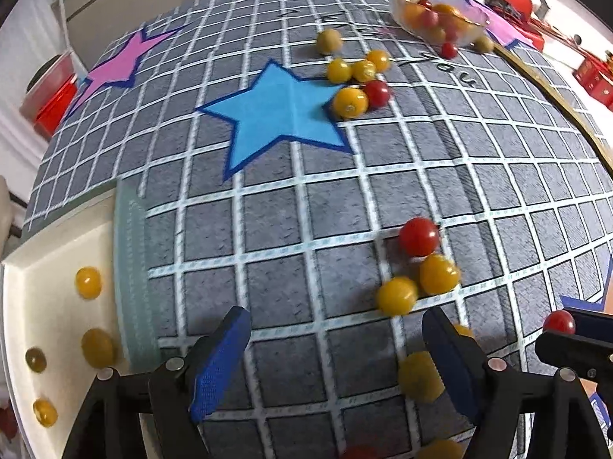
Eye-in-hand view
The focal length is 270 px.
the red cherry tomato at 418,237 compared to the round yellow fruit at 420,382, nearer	the round yellow fruit
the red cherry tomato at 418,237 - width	2.1 cm
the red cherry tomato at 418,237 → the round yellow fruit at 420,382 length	7.3 cm
